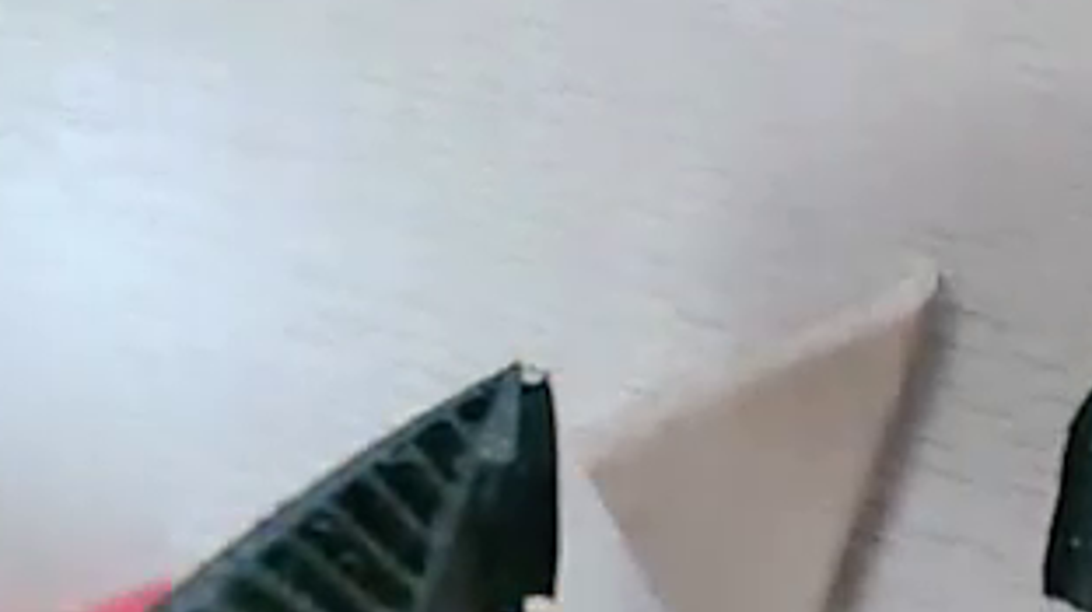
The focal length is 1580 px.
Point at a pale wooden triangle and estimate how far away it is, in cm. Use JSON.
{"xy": [733, 487], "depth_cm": 15.2}
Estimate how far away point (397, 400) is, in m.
0.157
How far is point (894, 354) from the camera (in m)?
0.146
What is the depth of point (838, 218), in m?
0.145
